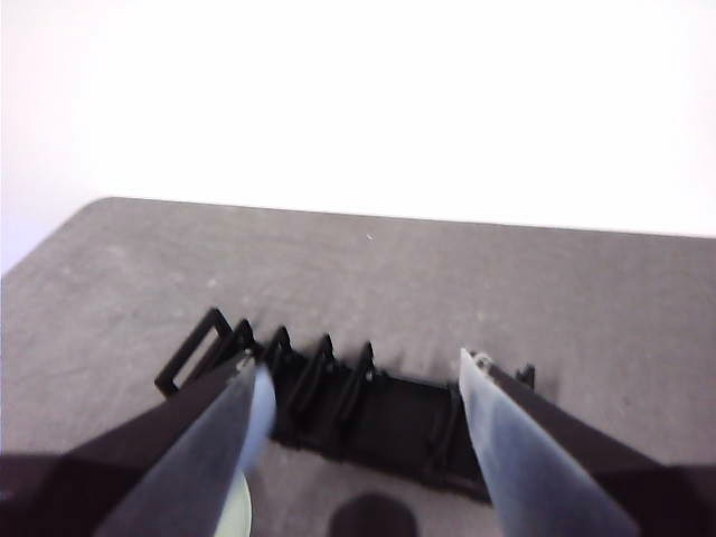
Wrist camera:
how far away is the plate rack located at [337, 397] from the dark table located at [582, 326]
Report lengths in centimetres. Format: JSON

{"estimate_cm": 30.8}

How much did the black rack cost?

The photo can't show what the rack cost, so I can't tell.

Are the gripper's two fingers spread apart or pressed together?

Spread apart

What is the distance between the camera and point [505, 519]? Report lengths in centimetres. Format: JSON

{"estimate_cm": 9.5}

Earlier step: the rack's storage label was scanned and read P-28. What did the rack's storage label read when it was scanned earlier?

The storage label read P-28.

Depth difference? the dark table located at [582, 326] vs. point [625, 453]. Report lengths in centimetres. Format: JSON

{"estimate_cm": 53.3}

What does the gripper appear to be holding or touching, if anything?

A pale, rounded object, only partly in view, appears to be at the left finger.

